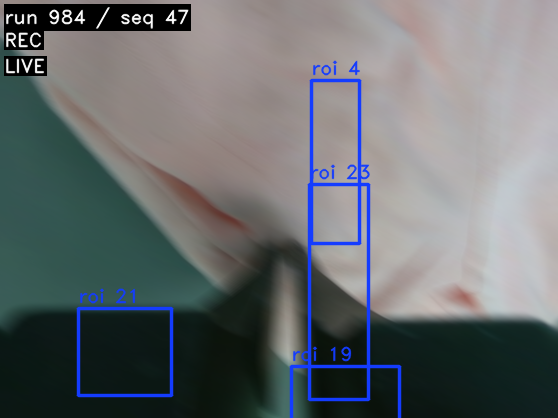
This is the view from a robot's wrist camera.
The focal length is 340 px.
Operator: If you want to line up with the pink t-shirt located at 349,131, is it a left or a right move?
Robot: Right.
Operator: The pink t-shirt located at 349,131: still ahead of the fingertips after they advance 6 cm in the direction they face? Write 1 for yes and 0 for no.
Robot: 0
